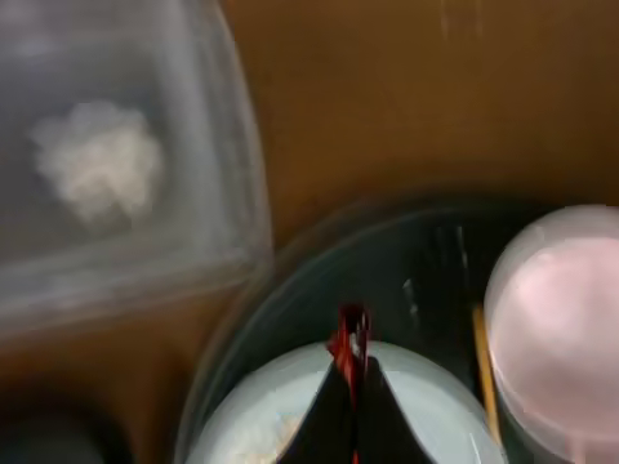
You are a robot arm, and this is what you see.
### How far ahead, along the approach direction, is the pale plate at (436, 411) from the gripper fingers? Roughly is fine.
11 centimeters

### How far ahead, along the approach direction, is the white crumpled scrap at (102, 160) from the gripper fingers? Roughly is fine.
19 centimeters

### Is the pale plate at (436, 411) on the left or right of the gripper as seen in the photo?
Right

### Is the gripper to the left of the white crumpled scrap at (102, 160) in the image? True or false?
False

